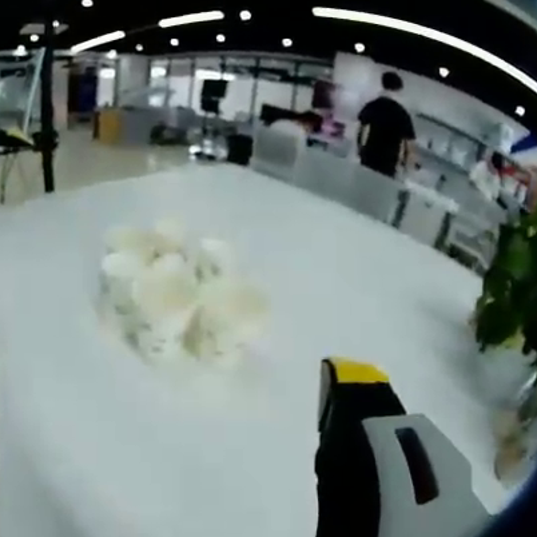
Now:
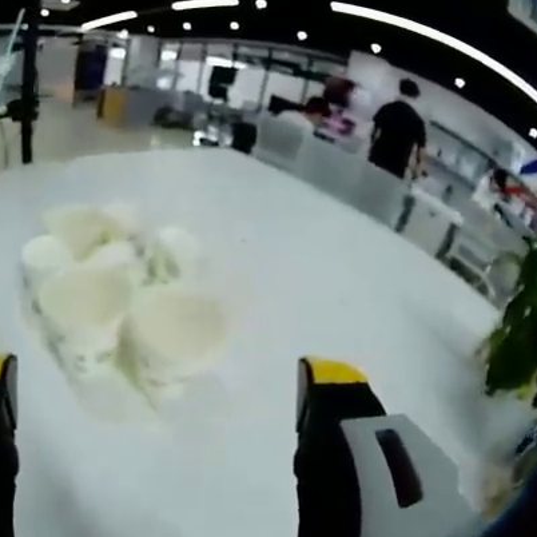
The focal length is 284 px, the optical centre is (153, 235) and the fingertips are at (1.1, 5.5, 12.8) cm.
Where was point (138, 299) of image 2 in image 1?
[202, 291]
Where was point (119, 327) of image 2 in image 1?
[193, 312]
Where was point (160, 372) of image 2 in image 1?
[223, 343]
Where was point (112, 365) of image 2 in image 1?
[181, 345]
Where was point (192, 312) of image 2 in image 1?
[243, 294]
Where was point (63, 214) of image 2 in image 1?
[122, 234]
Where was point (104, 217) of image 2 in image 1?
[155, 234]
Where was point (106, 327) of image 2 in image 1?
[184, 313]
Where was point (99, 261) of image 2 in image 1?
[162, 268]
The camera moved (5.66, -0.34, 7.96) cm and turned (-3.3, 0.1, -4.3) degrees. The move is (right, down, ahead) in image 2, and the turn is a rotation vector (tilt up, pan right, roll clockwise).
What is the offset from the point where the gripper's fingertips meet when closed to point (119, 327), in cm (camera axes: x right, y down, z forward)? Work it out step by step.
In image 1: (193, 312)
Lens distortion: small
Without the rotation = (193, 312) rotated by (3.3, -0.1, 4.3) degrees = (187, 297)
Shift in x = 187 − 119 = 68 px
Pixels from centre = 187 − 153 = 34 px
Depth = (focal length × move right − pixels from centre × move ahead) ÷ shift = (284 × 5.66 − 34 × 7.96) ÷ 68 = (1607.44 − 270.64) ÷ 68 = 1336.8 ÷ 68 = 19.7 cm
Right of the camera ≈ -2.5 cm
Down from the camera ≈ 6.7 cm
Offset = (right, down, depth) − fingertips = (-2.5, 6.7, 19.7) − (1.1, 5.5, 12.8) = (-3.6, 1.2, 6.9) cm
Is that point where the fingertips would close? no
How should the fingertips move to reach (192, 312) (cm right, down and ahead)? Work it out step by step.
In image 1: (243, 294)
Lens distortion: too large to triangulate
Estimated depth ≈ 20.1 cm
Right of the camera ≈ 2.8 cm
Down from the camera ≈ 5.6 cm
Offset = (right, down, depth) − fingertips = (2.8, 5.6, 20.1) − (1.1, 5.5, 12.8) = (1.7, 0.1, 7.3) cm
Is that point where the fingertips would close? no
